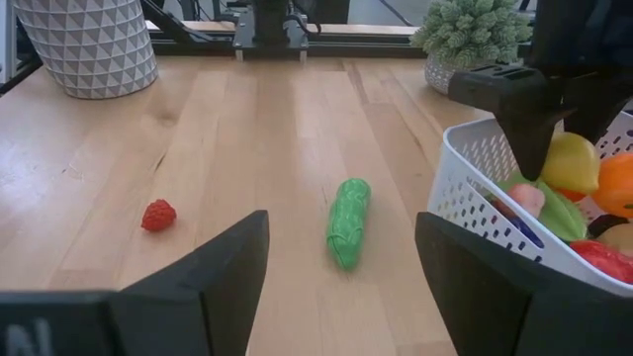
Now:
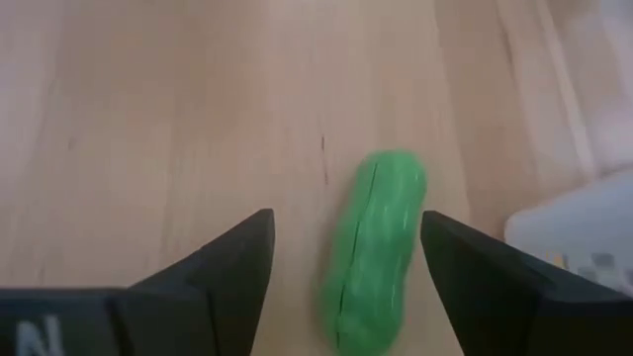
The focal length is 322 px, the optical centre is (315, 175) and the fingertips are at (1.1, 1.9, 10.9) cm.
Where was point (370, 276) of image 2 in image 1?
[344, 221]
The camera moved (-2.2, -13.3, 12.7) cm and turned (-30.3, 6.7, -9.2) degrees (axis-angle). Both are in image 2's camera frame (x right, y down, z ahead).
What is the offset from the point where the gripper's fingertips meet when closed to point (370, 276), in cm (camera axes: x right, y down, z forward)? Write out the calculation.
In image 1: (344, 221)
Lens distortion: small
Corrected for the turn = (344, 221) rotated by (30.3, -6.7, 9.2) degrees = (313, 46)
Shift in y = 46 − 276 = -230 px
Pixels from centre = 46 − 175 = -129 px
Depth = (focal length × move down − pixels from centre × move ahead) ÷ shift = (322 × (-13.3) − (-129) × 12.7) ÷ (-230) = (-4282.6 − (-1638.3)) ÷ (-230) = -2644.3 ÷ (-230) = 11.5 cm
Right of the camera = (x − centre x) × depth ÷ focal length = (370 − 315) × 11.5 ÷ 322 = 2.0 cm
Down from the camera = (y − centre y) × depth ÷ focal length = (276 − 175) × 11.5 ÷ 322 = 3.6 cm
Offset = (right, down, depth) − fingertips = (2.0, 3.6, 11.5) − (1.1, 1.9, 10.9) = (0.9, 1.7, 0.6) cm
Between the fingers? no
